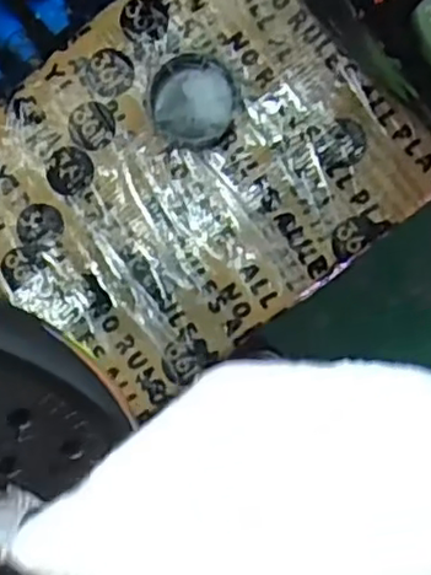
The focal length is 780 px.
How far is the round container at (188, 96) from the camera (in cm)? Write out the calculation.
Endpoints: (194, 53), (194, 150)
Actual size ≈ 6.6 cm
Size in pixels = 150 − 53 = 97 px
Depth = focal length × actual size ÷ size in pixels = 780 × 6.6 ÷ 97 = 53.1 cm
